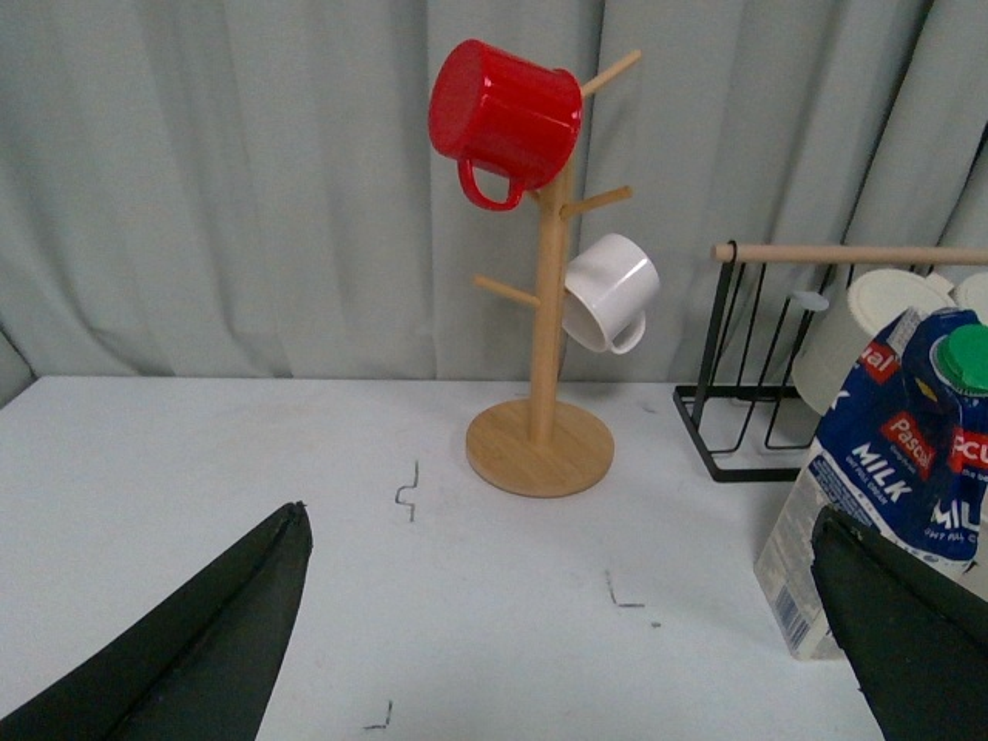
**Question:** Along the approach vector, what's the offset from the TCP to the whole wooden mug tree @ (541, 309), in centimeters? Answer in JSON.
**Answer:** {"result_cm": 33.9}

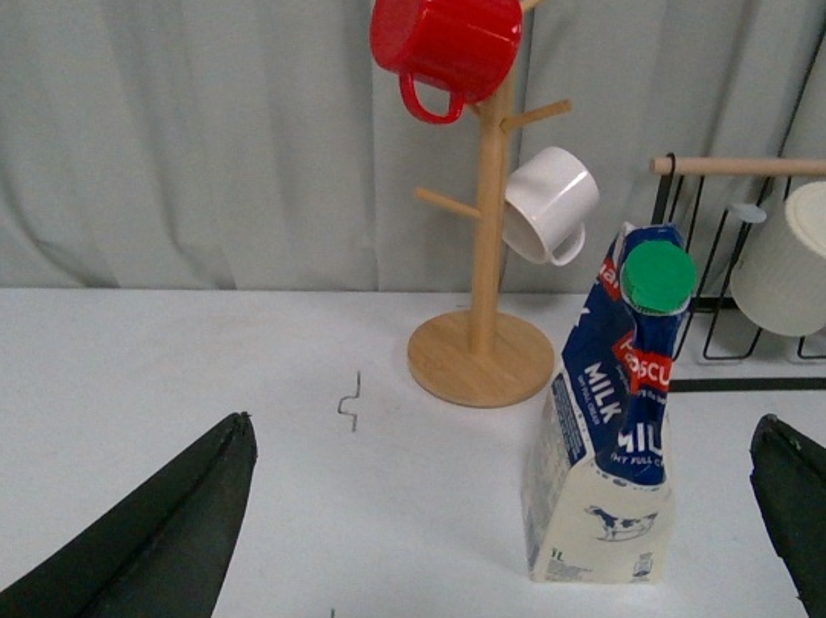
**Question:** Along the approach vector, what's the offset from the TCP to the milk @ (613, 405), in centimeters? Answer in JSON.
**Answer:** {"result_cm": 14.4}

